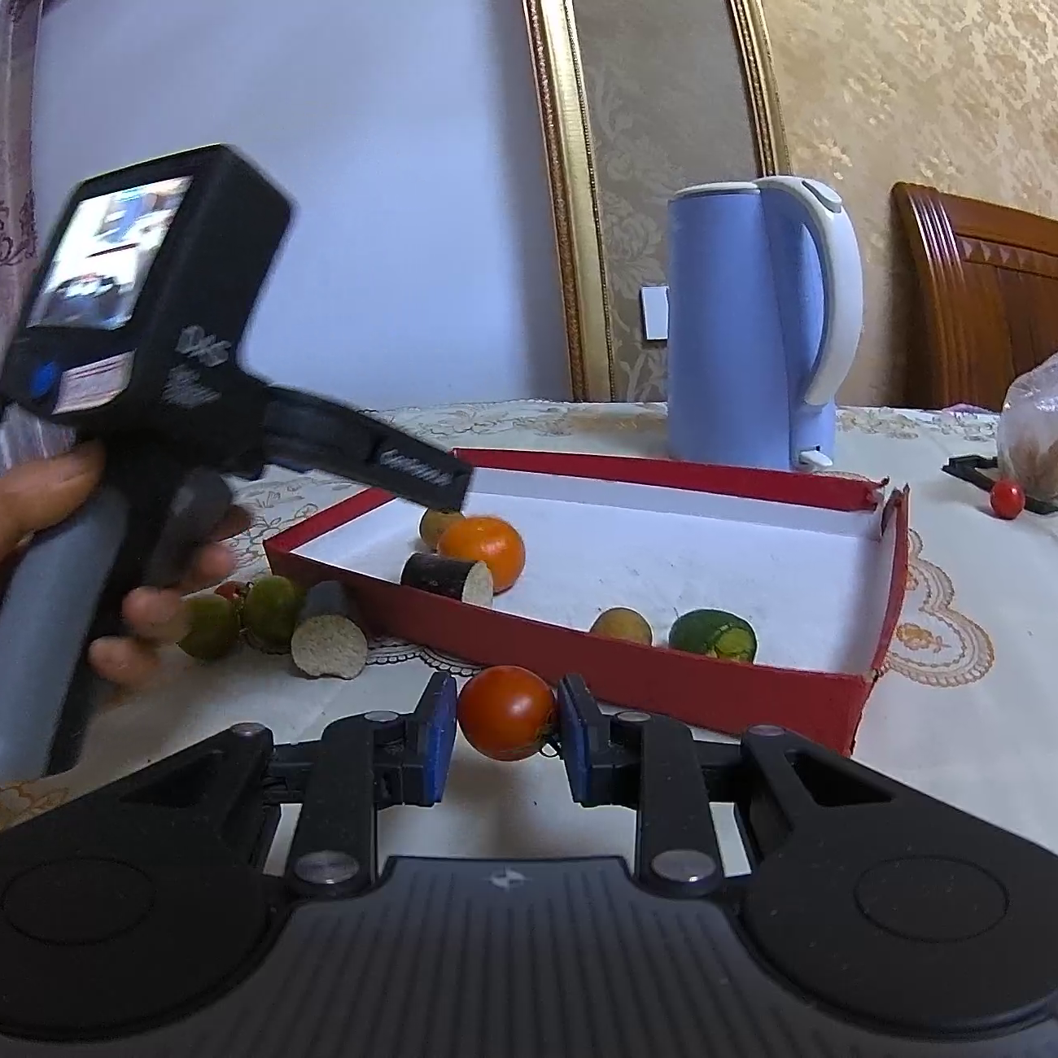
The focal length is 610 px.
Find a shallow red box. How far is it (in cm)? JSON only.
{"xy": [676, 676], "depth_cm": 19.8}
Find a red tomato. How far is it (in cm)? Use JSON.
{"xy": [507, 713], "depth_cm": 12.7}
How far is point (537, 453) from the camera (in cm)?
43.3
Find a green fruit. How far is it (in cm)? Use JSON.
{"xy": [713, 636], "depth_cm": 21.0}
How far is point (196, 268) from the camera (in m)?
0.12
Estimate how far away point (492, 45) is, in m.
0.84
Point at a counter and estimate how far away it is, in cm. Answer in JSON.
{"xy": [1002, 733], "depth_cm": 16.4}
